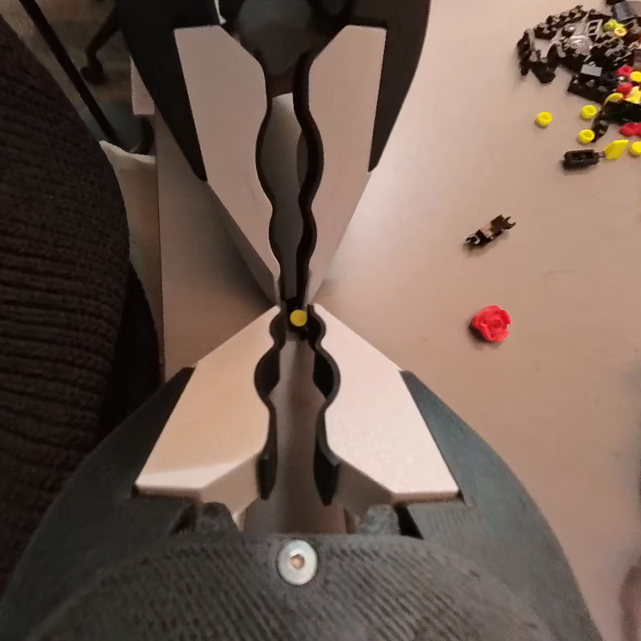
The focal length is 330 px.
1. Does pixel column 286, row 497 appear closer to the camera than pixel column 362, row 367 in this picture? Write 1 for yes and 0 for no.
0
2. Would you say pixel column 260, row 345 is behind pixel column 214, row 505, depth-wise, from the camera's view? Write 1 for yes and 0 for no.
1
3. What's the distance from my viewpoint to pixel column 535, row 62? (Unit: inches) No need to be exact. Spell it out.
nine inches
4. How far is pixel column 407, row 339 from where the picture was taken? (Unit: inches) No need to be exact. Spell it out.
six inches
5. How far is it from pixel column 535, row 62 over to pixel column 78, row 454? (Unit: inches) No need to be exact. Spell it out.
thirteen inches
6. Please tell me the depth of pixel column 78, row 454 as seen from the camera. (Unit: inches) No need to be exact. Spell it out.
four inches
